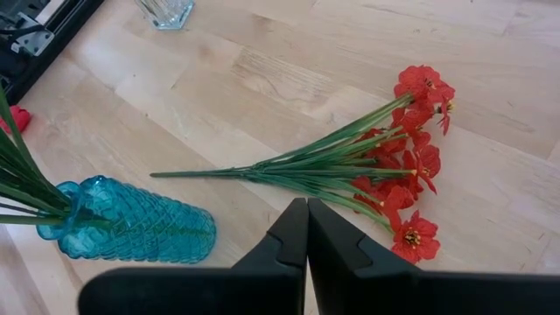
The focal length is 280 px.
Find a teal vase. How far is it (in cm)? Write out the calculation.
Location: (127, 224)
Opposite edges: (125, 260), (128, 184)
Size in pixels = sqrt((128 - 125)**2 + (260 - 184)**2) = 76 px
Physical size ~ 5.3 cm
Depth = focal length * physical size / size in pixels = 280 * 5.3 / 76 = 19.5 cm
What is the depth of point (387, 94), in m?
0.260
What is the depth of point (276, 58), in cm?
32.4
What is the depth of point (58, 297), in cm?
30.7
